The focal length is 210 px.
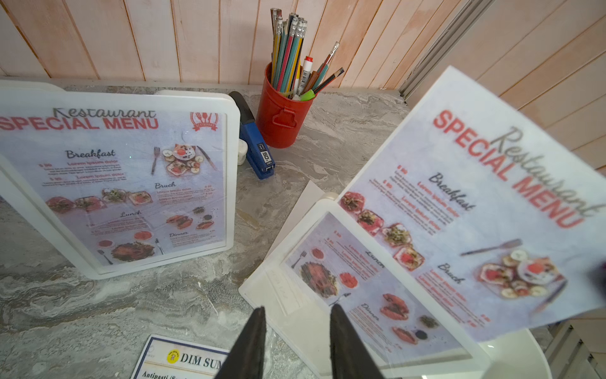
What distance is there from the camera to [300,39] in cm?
30.9

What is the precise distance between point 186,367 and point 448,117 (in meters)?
0.34

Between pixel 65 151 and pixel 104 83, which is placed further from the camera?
pixel 104 83

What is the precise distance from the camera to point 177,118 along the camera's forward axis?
0.521 ft

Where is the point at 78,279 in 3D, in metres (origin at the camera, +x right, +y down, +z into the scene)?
(-0.258, 0.095, 0.249)

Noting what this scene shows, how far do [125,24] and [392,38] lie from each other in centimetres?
57.3

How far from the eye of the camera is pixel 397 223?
0.473 ft

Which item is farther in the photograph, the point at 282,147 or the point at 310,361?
the point at 282,147

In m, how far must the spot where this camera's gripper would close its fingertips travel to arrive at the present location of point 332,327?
0.02

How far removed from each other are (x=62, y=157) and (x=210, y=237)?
159 millimetres

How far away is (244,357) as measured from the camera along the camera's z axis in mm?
66

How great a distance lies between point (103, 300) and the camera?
249mm

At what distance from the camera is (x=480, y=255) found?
0.13 m

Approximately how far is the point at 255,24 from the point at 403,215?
436 millimetres

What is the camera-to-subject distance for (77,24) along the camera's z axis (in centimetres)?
30.6

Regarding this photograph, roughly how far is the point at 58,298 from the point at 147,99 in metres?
0.26

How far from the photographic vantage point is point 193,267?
293 mm

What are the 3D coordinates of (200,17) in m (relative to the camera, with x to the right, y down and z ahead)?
(-0.165, -0.281, 0.361)

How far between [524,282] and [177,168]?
25.7 cm

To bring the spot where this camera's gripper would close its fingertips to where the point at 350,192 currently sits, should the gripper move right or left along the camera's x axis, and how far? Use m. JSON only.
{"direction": "right", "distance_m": 0.038}

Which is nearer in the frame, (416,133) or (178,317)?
(416,133)

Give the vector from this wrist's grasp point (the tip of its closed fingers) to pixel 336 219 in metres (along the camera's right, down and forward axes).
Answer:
(0.030, -0.032, 0.067)

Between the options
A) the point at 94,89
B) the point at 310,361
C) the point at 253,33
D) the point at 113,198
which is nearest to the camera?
the point at 113,198

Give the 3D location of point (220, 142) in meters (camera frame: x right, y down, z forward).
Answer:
(-0.067, -0.042, 0.186)

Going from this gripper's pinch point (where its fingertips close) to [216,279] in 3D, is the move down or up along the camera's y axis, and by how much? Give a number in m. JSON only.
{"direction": "down", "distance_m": 0.062}

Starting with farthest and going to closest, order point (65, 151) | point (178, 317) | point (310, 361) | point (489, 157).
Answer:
point (310, 361)
point (178, 317)
point (65, 151)
point (489, 157)

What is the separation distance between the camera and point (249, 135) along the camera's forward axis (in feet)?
1.19
